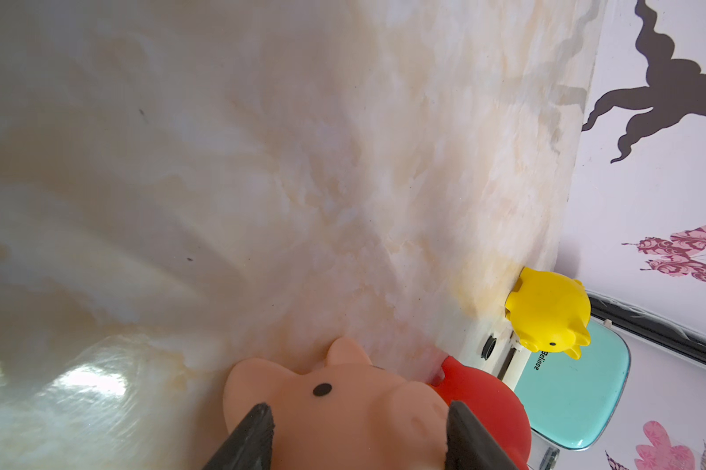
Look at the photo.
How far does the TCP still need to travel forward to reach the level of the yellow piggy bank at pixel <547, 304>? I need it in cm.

29 cm from the fingertips.

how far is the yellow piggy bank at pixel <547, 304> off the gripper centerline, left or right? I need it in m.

Estimate: 0.28 m right.

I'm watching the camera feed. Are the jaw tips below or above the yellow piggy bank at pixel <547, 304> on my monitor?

In the picture, the jaw tips are below the yellow piggy bank at pixel <547, 304>.

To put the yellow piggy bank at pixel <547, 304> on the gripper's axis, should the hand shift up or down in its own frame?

It's down.

